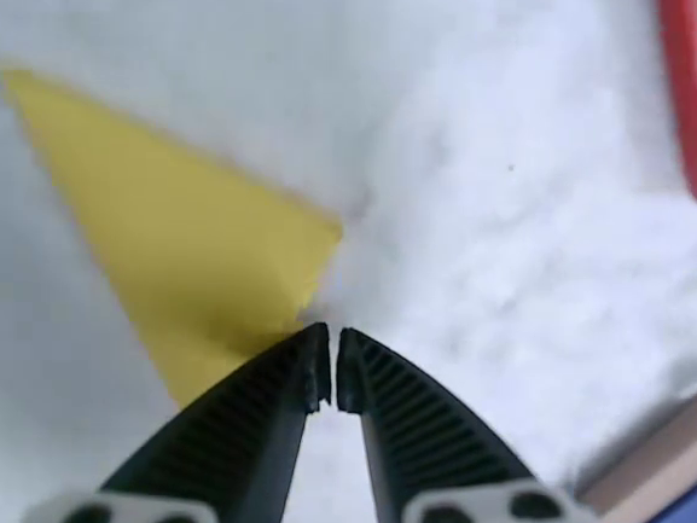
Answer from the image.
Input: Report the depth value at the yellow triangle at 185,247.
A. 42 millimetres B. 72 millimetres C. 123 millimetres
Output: C. 123 millimetres
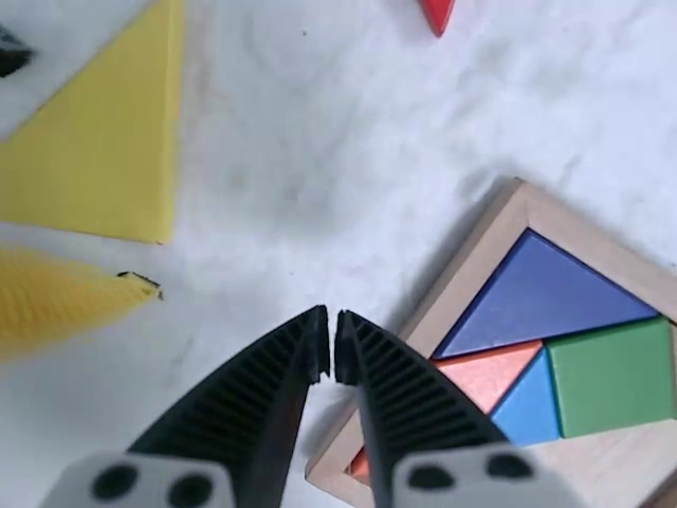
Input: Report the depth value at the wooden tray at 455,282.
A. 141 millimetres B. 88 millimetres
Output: A. 141 millimetres
